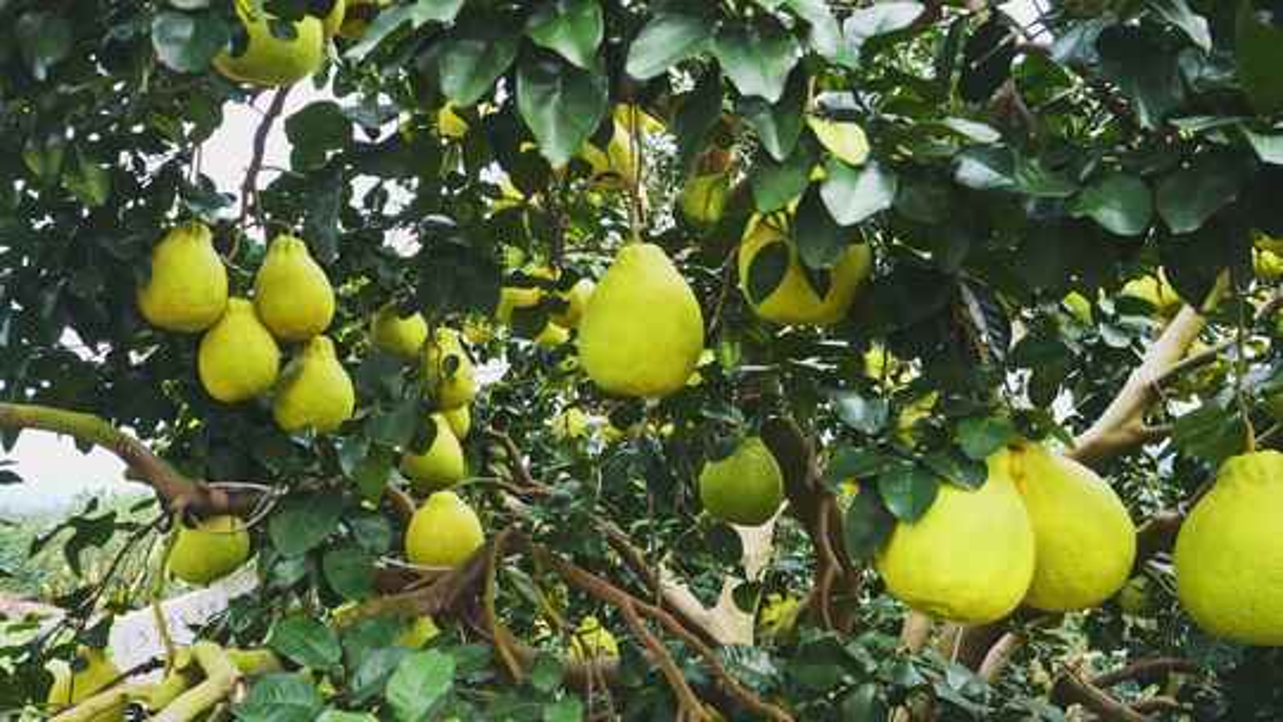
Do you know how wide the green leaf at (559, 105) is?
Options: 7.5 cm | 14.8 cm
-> 7.5 cm
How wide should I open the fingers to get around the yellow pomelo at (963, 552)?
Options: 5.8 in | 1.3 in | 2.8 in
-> 5.8 in
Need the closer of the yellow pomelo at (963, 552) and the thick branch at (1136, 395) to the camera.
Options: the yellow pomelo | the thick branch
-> the yellow pomelo
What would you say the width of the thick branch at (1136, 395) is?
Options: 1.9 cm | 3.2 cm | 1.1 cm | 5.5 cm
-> 5.5 cm
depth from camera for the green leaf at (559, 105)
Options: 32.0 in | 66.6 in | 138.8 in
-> 66.6 in
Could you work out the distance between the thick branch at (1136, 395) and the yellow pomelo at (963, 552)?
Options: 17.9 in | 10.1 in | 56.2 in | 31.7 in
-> 56.2 in
